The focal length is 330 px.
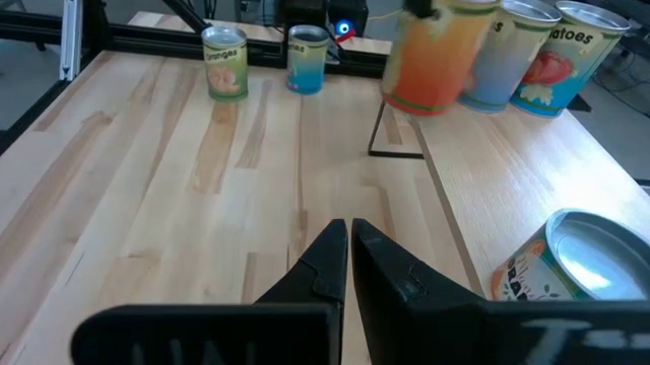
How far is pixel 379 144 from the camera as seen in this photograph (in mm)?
526

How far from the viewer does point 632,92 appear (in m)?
2.657

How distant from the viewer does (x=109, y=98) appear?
516mm

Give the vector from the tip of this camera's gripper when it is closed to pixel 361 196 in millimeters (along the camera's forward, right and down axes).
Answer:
(337, 40, 0)

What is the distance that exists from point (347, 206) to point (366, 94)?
28.2 cm

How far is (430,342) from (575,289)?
15.0 centimetres

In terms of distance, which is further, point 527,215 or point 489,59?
point 489,59

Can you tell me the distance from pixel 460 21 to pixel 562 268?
0.162 meters

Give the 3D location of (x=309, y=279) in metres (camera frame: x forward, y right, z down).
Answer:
(0.067, -0.003, 0.020)

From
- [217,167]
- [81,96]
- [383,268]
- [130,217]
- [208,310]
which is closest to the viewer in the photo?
[208,310]

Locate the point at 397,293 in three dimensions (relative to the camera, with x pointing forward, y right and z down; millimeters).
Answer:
(63, 14, 21)

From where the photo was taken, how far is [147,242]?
1.168 ft

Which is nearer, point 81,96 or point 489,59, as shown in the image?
point 489,59

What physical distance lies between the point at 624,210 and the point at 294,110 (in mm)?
441

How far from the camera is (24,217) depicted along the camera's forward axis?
1.169 feet

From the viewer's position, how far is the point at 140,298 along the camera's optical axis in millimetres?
315

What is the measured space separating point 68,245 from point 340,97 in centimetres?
45.4

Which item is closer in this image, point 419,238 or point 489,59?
point 489,59

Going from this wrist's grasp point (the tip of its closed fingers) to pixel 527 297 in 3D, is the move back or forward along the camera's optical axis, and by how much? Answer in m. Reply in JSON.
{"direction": "forward", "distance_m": 0.068}

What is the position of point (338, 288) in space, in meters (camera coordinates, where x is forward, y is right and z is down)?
(0.065, 0.003, 0.021)

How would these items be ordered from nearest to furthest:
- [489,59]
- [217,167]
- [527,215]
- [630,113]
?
[527,215], [489,59], [217,167], [630,113]

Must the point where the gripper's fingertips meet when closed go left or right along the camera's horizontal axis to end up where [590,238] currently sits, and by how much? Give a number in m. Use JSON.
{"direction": "right", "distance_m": 0.135}

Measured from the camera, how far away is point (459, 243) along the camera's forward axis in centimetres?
23.6

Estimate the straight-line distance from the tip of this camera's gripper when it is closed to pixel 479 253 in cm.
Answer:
15.4

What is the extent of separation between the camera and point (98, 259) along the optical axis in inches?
13.23

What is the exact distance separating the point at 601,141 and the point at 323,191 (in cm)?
243.4

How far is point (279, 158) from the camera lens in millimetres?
474
